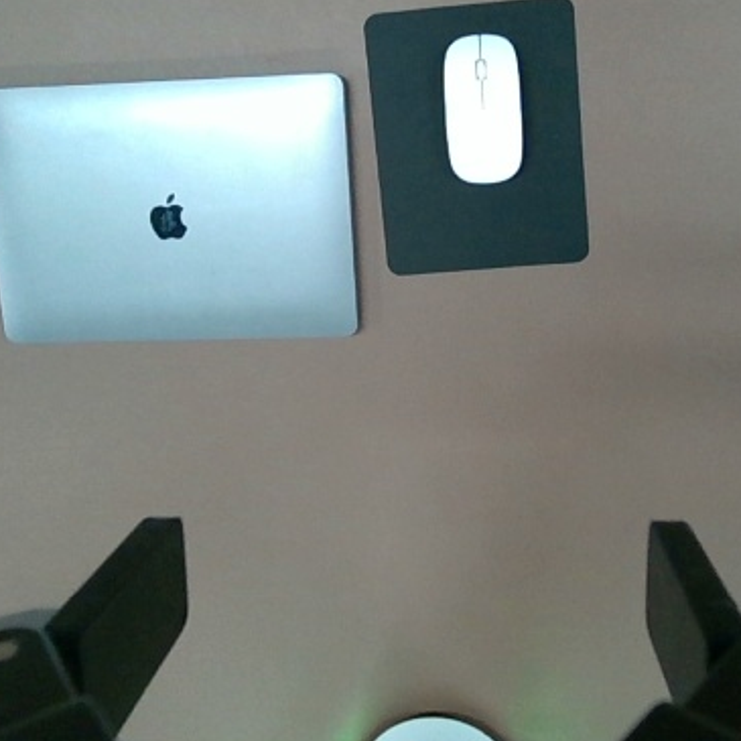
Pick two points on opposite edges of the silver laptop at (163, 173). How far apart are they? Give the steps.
Actual span: about 21.3 cm
Opposite edges: (160, 81), (171, 340)
Apparent span = sqrt((171 - 160)^2 + (340 - 81)^2) = 259 px
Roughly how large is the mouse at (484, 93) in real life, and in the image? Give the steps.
Actual span: about 11.5 cm
Opposite edges: (484, 33), (484, 183)
Apparent span = 183 - 33 = 150 px
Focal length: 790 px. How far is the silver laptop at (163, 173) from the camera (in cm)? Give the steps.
Distance = focal length * actual span / apparent span = 790 * 21.3 / 259 = 65.0 cm
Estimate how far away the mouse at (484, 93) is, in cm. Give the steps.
Distance = focal length * actual span / apparent span = 790 * 11.5 / 150 = 60.6 cm
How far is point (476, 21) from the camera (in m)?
0.61
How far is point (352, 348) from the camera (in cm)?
66.1
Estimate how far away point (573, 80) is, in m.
0.62
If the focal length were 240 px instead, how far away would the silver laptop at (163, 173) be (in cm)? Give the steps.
Distance = focal length * actual span / apparent span = 240 * 21.3 / 259 = 19.7 cm
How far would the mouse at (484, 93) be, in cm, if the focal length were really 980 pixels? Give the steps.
Distance = focal length * actual span / apparent span = 980 * 11.5 / 150 = 75.1 cm
